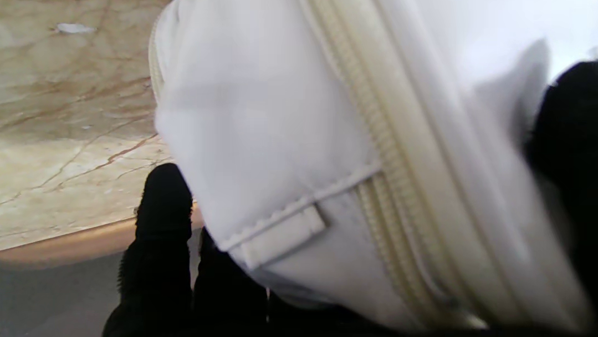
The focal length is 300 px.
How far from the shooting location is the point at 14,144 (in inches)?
6.27

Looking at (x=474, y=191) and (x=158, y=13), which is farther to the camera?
(x=158, y=13)

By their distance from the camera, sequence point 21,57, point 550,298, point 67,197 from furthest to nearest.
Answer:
1. point 67,197
2. point 21,57
3. point 550,298

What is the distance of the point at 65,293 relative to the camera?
0.347 metres

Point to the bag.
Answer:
(274, 96)

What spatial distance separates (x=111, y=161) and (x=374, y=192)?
22.1 cm

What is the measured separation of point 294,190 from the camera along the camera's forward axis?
0.067 m

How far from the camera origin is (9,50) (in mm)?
108

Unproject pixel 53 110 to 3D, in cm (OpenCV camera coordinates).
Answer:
(-12.6, -3.0, 14.7)

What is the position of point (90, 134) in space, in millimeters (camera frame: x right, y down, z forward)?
(-128, -21, 178)

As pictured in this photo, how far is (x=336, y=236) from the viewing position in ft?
0.217

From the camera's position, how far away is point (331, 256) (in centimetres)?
6.7

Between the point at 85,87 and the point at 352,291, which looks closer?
the point at 352,291

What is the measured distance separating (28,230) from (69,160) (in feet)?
0.542

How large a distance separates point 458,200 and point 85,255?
44.4cm

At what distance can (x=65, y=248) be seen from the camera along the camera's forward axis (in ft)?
1.169

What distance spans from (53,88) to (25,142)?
0.176 feet

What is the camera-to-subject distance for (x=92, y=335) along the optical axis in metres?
0.336
